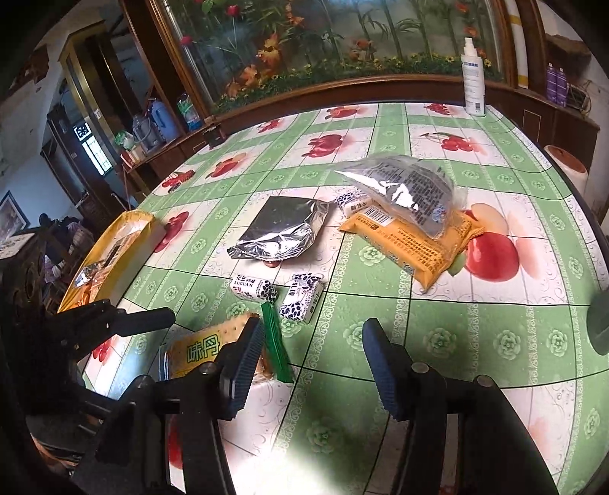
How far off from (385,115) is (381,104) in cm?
9.6

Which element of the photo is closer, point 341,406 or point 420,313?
point 341,406

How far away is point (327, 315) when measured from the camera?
159 mm

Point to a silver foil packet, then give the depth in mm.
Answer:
(281, 228), 192 mm

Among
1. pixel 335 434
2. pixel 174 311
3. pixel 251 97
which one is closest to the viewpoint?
pixel 335 434

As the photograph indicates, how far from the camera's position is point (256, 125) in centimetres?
56.0

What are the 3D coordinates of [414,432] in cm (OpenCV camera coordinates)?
(2.8, 4.7, 4.7)

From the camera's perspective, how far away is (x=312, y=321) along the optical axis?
0.16m

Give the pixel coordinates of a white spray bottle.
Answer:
[472, 76]

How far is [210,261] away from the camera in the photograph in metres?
0.24

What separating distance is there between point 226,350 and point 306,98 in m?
1.27

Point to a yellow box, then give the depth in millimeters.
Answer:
(115, 247), 298 millimeters

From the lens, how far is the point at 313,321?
159 millimetres

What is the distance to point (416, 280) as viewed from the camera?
6.08 inches

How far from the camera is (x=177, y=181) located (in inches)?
19.03

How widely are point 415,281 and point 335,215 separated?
10.2 centimetres

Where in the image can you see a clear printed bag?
[403, 191]

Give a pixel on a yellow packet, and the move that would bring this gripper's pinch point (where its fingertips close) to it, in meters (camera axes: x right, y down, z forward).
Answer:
(415, 240), offset (0.073, -0.052, 0.025)

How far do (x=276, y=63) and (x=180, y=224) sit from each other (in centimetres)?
115.9

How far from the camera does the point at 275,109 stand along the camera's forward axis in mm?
1088

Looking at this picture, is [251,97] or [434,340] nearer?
[434,340]

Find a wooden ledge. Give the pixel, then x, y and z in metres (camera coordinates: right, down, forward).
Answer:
(342,91), at (0.157, -0.847, 0.932)

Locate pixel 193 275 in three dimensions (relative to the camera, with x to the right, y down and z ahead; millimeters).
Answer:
(-126, 14, 230)
